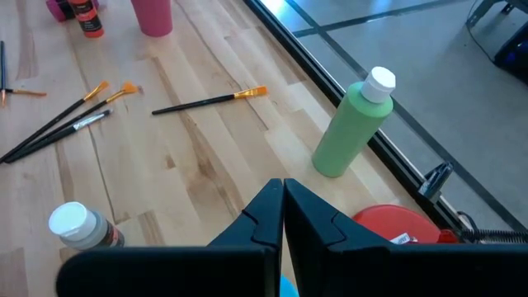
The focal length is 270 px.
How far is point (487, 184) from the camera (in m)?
1.437
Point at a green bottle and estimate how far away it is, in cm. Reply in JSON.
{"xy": [365, 106], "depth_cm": 26.7}
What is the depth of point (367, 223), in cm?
31.8
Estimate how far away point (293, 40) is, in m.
0.517
